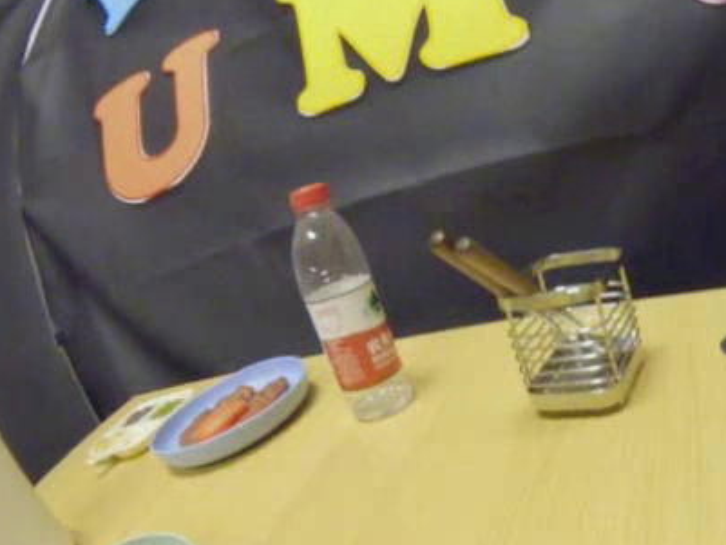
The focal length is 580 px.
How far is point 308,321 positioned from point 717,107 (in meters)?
0.711

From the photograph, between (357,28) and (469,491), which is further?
(357,28)

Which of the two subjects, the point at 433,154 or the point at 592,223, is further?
the point at 433,154

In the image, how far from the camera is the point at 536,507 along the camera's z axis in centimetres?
29.8

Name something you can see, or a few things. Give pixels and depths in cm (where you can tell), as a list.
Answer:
- basket [573, 346]
- bottle [350, 310]: 52.0 cm

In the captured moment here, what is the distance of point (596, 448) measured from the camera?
0.337 meters

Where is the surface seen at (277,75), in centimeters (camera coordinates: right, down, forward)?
(-18.8, -37.9, 93.5)

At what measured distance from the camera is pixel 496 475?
0.354 m

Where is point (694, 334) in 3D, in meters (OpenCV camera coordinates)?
(0.296, 0.059, 0.460)

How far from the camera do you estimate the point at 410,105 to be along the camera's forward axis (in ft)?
2.724

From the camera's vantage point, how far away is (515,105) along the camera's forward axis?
75.0 cm

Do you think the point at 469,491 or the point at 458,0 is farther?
the point at 458,0

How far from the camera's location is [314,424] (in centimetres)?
60.4

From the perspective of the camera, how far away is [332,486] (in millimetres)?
440

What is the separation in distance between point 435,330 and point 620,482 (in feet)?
1.921

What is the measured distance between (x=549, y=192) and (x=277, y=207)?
0.448 metres

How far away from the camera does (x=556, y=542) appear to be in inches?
10.14

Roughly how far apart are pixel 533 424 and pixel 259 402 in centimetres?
36.2
